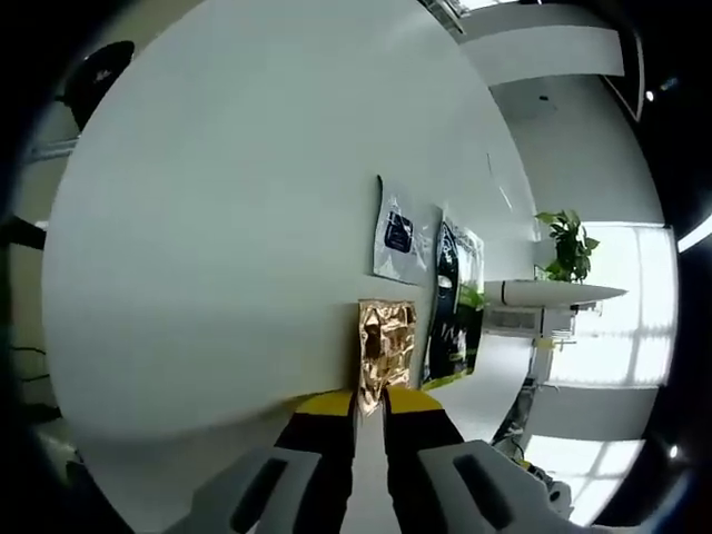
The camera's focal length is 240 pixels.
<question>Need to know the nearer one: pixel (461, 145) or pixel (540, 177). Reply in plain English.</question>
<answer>Going with pixel (461, 145).</answer>
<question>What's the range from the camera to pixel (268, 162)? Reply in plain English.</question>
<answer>89 mm, roughly.</answer>
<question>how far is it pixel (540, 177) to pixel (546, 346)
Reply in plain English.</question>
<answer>It's about 2045 mm.</answer>
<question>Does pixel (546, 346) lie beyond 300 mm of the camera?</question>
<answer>yes</answer>
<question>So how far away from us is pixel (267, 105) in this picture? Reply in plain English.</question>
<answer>About 84 mm from the camera.</answer>
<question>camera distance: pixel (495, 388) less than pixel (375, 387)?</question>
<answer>no</answer>
